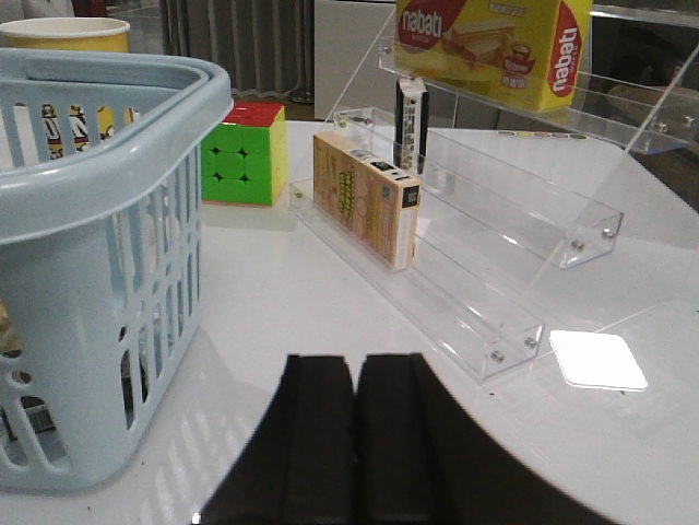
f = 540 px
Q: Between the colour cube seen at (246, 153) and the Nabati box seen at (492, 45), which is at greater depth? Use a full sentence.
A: Comparing the Nabati box seen at (492, 45) and the colour cube seen at (246, 153), the more distant object is the colour cube.
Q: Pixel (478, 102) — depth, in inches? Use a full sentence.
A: Seen from the camera, pixel (478, 102) lies at a depth of 18.5 inches.
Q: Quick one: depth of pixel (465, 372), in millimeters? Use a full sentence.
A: In this image, the depth of pixel (465, 372) is roughly 376 millimeters.
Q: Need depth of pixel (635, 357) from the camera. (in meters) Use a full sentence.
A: The camera is separated from pixel (635, 357) by 0.396 meters.
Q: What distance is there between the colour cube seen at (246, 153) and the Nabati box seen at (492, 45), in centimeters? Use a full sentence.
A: distance from the colour cube seen at (246, 153) to the Nabati box seen at (492, 45) is roughly 26.6 centimeters
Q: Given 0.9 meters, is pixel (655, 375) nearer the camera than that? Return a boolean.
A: True
